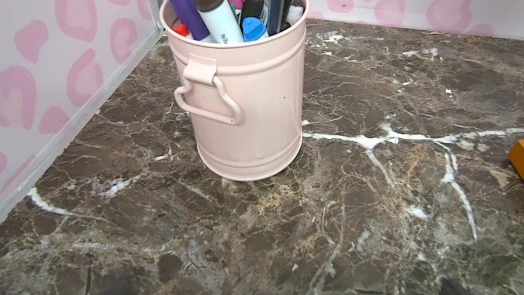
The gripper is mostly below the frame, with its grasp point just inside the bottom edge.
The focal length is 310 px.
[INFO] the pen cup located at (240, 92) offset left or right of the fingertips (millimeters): left: 26
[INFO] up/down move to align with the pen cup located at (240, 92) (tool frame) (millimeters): up: 16
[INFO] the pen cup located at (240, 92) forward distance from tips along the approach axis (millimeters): 112
